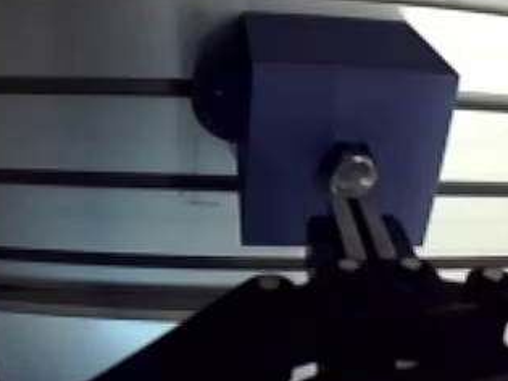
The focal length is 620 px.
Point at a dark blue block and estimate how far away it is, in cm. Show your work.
Pixel: (352, 83)
Opposite edges: (246, 128), (446, 136)
Apparent size = sqrt((446 - 246)^2 + (136 - 128)^2) = 200 px
Physical size: about 7.4 cm
Distance = focal length * physical size / apparent size = 620 * 7.4 / 200 = 22.9 cm
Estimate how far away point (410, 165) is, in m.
0.23
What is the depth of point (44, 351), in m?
0.35
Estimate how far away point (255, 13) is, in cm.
26.5
